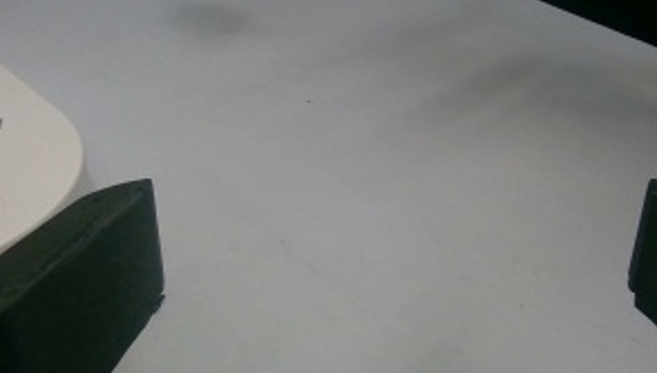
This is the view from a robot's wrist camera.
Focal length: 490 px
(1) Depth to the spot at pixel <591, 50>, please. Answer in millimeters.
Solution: That's 462 mm.
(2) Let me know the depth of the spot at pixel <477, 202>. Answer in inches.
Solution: It's roughly 9.7 in from the lens.
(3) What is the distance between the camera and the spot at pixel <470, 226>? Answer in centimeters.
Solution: Depth: 23.1 cm.
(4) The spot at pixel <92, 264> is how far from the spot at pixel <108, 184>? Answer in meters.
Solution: roughly 0.149 m
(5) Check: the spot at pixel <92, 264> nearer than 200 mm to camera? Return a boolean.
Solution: true
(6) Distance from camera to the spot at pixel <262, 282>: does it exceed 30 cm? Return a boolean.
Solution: false
